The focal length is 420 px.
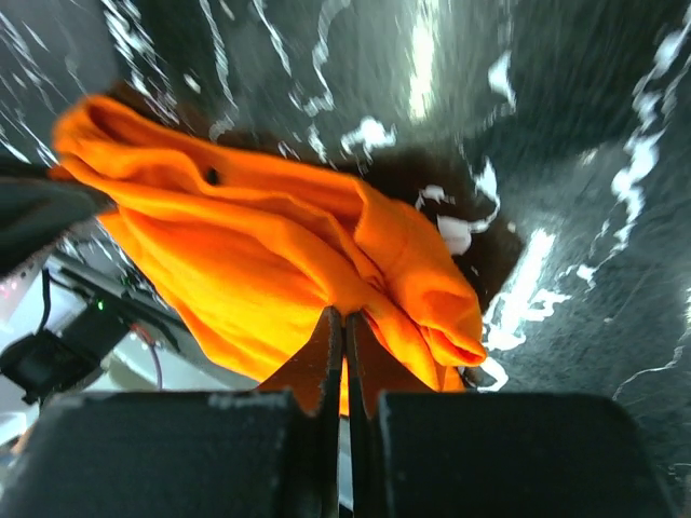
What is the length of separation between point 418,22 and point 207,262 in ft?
0.47

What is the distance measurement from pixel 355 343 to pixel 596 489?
0.08 m

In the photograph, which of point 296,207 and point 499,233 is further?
point 296,207

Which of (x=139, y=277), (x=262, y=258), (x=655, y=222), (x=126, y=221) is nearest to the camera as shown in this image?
(x=655, y=222)

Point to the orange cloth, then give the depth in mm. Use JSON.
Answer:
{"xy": [259, 248], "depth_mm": 195}

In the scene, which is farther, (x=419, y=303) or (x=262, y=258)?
(x=262, y=258)

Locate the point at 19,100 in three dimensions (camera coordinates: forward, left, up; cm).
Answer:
(26.7, 21.0, 10.4)

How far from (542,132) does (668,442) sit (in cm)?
15.9

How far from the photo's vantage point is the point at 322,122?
5.95 inches

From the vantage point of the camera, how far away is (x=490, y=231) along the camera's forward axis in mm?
148

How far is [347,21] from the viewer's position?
0.12m

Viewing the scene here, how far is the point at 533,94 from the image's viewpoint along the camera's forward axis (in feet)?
0.35

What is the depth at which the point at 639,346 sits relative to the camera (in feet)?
0.50

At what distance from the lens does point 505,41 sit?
0.10m

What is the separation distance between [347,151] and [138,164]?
0.358ft

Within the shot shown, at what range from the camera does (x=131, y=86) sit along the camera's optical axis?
7.65 inches

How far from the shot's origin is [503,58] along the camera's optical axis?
106 mm

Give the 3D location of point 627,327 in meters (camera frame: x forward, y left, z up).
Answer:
(0.148, -0.098, -0.023)
